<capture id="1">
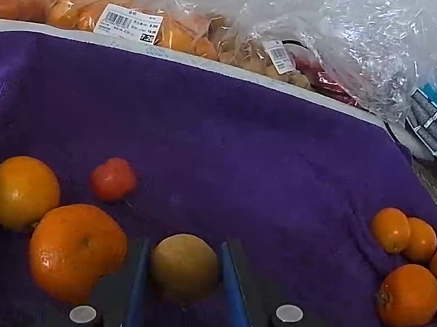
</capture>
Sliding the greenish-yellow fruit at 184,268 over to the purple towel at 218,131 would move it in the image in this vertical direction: up.
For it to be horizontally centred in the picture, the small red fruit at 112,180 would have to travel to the right.
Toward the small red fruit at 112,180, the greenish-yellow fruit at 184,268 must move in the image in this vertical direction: up.
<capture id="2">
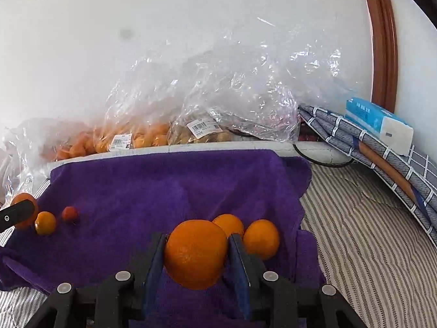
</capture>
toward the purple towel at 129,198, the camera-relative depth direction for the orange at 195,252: farther
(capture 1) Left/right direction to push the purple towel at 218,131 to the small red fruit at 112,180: left.
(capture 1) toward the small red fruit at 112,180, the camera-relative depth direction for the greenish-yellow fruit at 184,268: farther
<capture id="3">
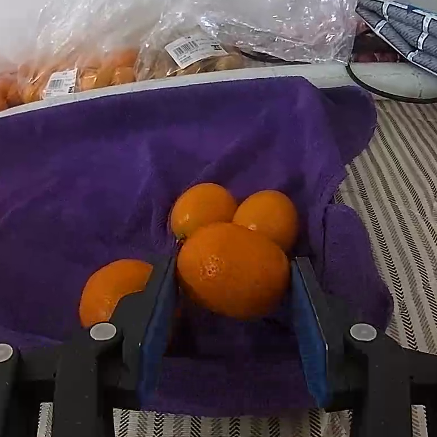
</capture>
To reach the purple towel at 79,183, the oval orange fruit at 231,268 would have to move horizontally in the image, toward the left.
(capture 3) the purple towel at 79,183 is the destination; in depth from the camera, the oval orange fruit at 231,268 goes farther
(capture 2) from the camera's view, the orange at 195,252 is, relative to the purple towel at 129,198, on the right.
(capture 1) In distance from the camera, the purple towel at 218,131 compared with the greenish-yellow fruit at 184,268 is farther.
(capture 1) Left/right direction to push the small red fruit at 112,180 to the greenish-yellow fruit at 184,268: right.
